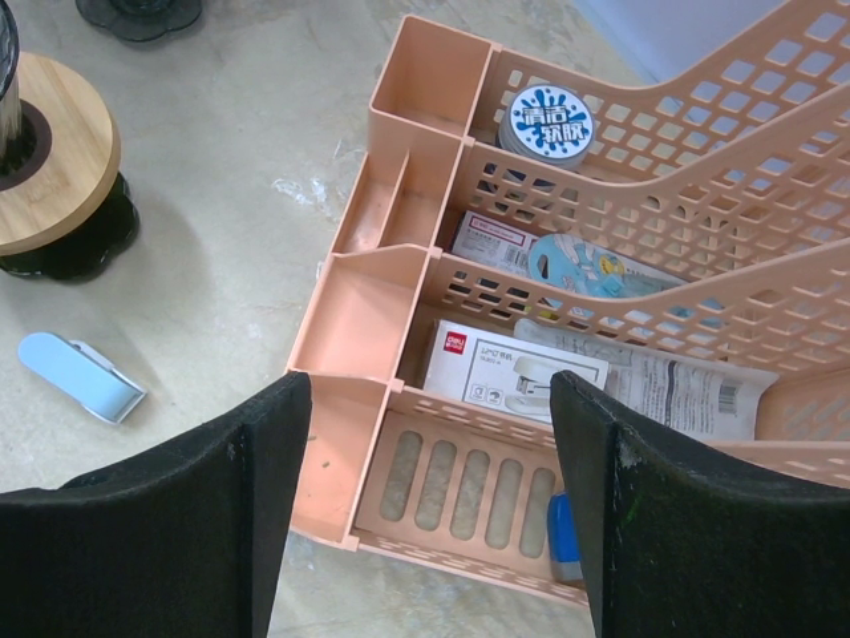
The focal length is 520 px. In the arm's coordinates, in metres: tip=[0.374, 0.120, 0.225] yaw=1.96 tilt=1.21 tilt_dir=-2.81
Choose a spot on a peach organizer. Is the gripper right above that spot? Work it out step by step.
Peach organizer: at (712, 176)
Going straight down, the gripper lands at: (384, 446)
Gap right in the image ≈ 0.175 m
Gap up in the image ≈ 0.141 m
Image right, in the arm's axes = (cos(yaw), sin(yaw)) = (cos(1.96), sin(1.96)) = (-0.379, 0.925)
Image up, in the arm's axes = (-sin(yaw), cos(yaw)) = (-0.925, -0.379)
Move = gap right · image right + gap up · image up = 0.175 · (-0.379, 0.925) + 0.141 · (-0.925, -0.379) = (-0.197, 0.108) m
New position = tip + move = (0.374, 0.120) + (-0.197, 0.108) = (0.177, 0.228) m
Length of the move = √((-0.197)² + 0.108²) = 0.225 m
Lined up (within 0.02 m)? 0.225 ≥ 0.02, so no
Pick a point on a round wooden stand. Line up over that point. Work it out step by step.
Round wooden stand: at (69, 215)
Going straight down, the gripper lands at: (384, 446)
Gap right in the image ≈ -0.173 m
Gap up in the image ≈ 0.106 m
Image right, in the arm's axes = (cos(yaw), sin(yaw)) = (cos(1.96), sin(1.96)) = (-0.379, 0.925)
Image up, in the arm's axes = (-sin(yaw), cos(yaw)) = (-0.925, -0.379)
Move = gap right · image right + gap up · image up = -0.173 · (-0.379, 0.925) + 0.106 · (-0.925, -0.379) = (-0.032, -0.200) m
New position = tip + move = (0.374, 0.120) + (-0.032, -0.200) = (0.342, -0.080) m
Length of the move = √((-0.032)² + (-0.200)²) = 0.203 m
Lined up before moving (within 0.02 m)? 0.203 ≥ 0.02, so no
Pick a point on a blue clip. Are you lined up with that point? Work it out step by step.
Blue clip: at (72, 366)
Going straight down, the gripper lands at: (384, 446)
Gap right in the image ≈ -0.182 m
Gap up in the image ≈ 0.039 m
Image right, in the arm's axes = (cos(yaw), sin(yaw)) = (cos(1.96), sin(1.96)) = (-0.379, 0.925)
Image up, in the arm's axes = (-sin(yaw), cos(yaw)) = (-0.925, -0.379)
Move = gap right · image right + gap up · image up = -0.182 · (-0.379, 0.925) + 0.039 · (-0.925, -0.379) = (0.033, -0.183) m
New position = tip + move = (0.374, 0.120) + (0.033, -0.183) = (0.407, -0.063) m
Length of the move = √(0.033² + (-0.183)²) = 0.186 m
Lined up (within 0.02 m)? 0.186 ≥ 0.02, so no
